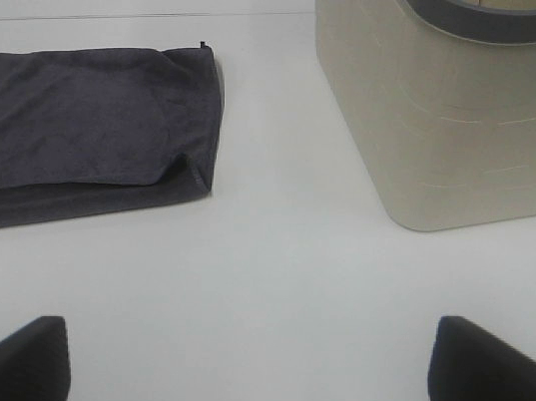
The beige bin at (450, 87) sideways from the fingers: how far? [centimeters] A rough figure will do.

Best guess: 13 cm to the right.

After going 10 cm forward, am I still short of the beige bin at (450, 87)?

Yes

